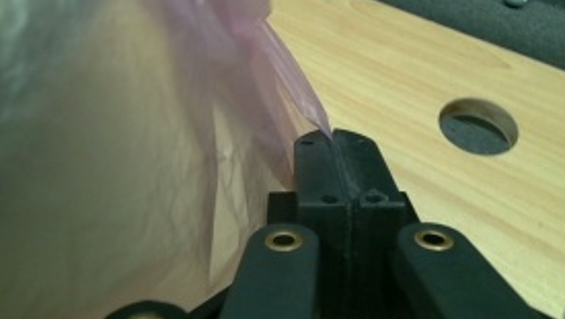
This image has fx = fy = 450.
what is the distance from camera to pixel column 500, row 130 minus the distance to pixel column 440, row 241
(Unit: centimeters) Format: JSON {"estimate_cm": 21.7}
Give me the depth of pixel column 500, row 83. (Unit: centimeters) Format: JSON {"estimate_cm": 30.5}
Does pixel column 381, row 280 fall at a range of less than 4 cm from the camera? Format: JSON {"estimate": false}
Which has the lower depth value, pixel column 358, row 110 or pixel column 473, row 7? Format: JSON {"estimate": "pixel column 358, row 110"}
Give the depth of pixel column 434, row 99 relative to the camera. (Unit: centimeters) Format: JSON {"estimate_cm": 29.9}
